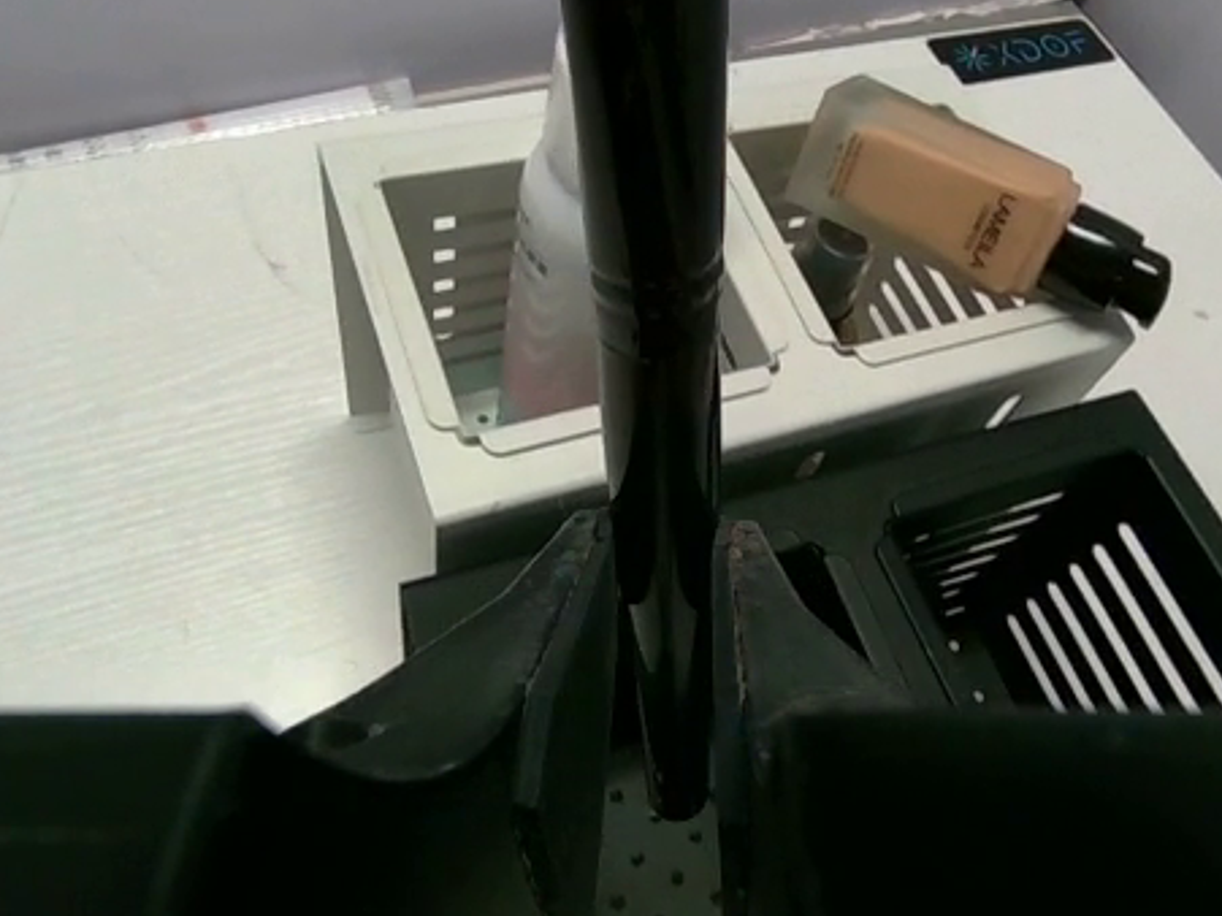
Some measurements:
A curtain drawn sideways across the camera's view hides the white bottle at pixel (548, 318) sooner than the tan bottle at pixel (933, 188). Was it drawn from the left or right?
Left
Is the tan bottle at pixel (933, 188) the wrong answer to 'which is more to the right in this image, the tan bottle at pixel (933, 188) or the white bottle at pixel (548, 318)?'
No
